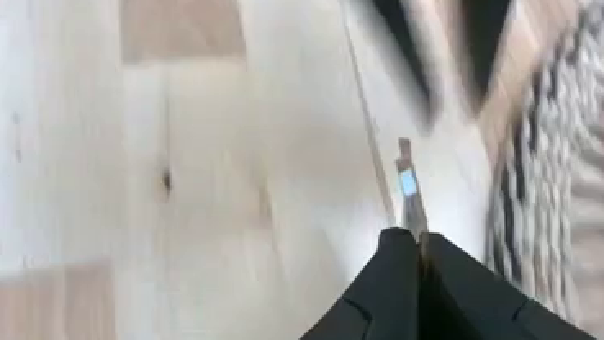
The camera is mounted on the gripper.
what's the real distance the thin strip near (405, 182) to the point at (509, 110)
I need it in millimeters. 60
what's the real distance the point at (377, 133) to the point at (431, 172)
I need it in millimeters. 26
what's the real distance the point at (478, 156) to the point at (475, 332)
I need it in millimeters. 149
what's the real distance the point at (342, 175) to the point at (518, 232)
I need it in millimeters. 67
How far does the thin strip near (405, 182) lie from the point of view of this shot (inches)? 7.7
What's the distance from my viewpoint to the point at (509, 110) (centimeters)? 21.4
